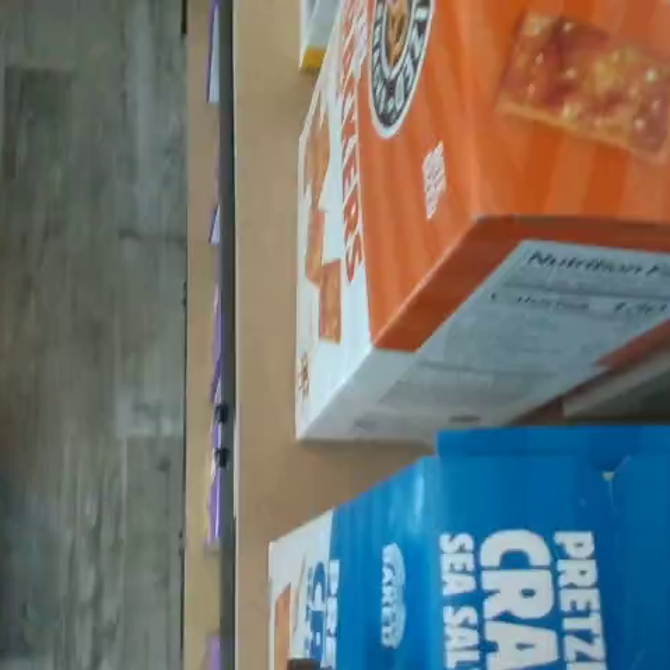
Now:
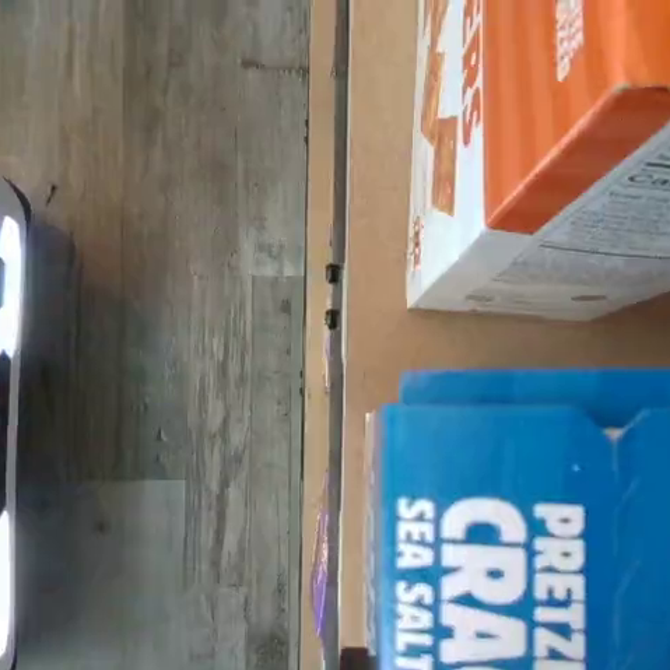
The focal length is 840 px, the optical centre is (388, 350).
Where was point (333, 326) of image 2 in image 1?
[223, 464]
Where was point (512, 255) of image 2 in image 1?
[397, 374]
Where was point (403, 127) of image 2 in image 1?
[288, 276]
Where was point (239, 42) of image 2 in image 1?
[117, 214]
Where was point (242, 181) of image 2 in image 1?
[118, 342]
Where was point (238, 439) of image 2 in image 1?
[111, 609]
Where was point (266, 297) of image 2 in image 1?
[142, 457]
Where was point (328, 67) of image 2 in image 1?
[205, 234]
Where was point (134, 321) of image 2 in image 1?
[0, 489]
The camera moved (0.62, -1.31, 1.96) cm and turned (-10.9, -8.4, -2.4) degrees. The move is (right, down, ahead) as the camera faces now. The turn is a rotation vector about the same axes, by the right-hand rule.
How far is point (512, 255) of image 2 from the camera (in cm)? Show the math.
In image 1: (397, 374)
Lens distortion: small
Corrected for the turn = (397, 374) rotated by (10.9, 8.4, 2.4) degrees = (525, 215)
Parallax in y = 215 − 255 = -40 px
Pixels from centre = 215 − 350 = -135 px
Depth = (focal length × move down − pixels from centre × move ahead) / parallax = (840 × (-1.31) − (-135) × 1.96) / (-40) = (-1100.4 − (-264.6)) / (-40) = -835.8 / (-40) = 20.9 cm
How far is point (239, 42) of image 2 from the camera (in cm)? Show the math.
In image 1: (117, 214)
Lens distortion: small
Corrected for the turn = (117, 214) rotated by (10.9, 8.4, 2.4) degrees = (247, 42)
Parallax in x = 247 − 239 = 8 px, too small to triangulate
Depth by eye ≈ 105.4 cm
